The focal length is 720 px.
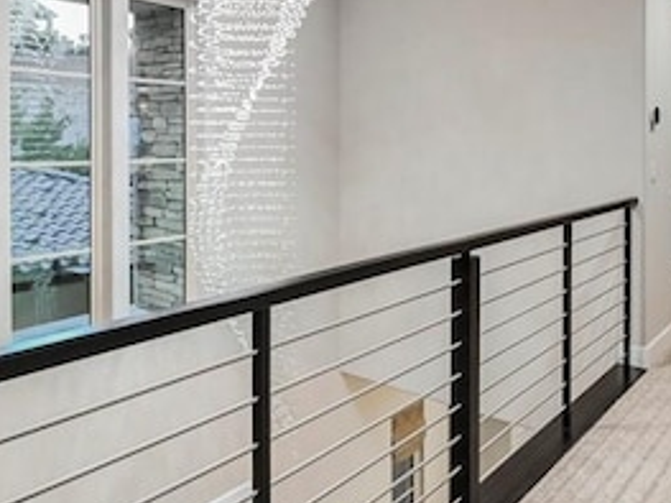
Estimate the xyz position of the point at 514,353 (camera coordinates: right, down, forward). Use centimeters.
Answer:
(105, 57, 440)

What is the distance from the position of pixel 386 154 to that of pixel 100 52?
205 centimetres

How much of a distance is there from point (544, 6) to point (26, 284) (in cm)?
312

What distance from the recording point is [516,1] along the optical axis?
160 inches

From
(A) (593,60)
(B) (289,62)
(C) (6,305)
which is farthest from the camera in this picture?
(B) (289,62)

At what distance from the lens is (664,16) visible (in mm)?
3868

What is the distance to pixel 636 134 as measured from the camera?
3758 mm

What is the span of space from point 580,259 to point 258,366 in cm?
280

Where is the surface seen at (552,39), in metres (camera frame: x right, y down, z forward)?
(1.23, -1.22, 3.97)

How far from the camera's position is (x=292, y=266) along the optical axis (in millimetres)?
4640

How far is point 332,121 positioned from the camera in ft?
16.4

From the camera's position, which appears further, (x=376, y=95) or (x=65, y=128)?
(x=376, y=95)

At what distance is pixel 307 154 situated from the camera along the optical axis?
189 inches

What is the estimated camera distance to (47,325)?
3.50 m

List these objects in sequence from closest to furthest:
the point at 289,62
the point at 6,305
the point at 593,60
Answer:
the point at 6,305 → the point at 593,60 → the point at 289,62

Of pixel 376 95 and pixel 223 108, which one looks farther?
pixel 376 95

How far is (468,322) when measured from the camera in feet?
7.80

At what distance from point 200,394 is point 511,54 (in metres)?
2.63

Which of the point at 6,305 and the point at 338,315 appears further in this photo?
the point at 338,315

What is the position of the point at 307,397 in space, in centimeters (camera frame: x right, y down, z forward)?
(-20, 94, 501)

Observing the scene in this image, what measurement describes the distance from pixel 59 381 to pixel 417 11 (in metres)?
3.03

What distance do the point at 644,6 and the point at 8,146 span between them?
126 inches

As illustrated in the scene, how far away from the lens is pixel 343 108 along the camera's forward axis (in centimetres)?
502
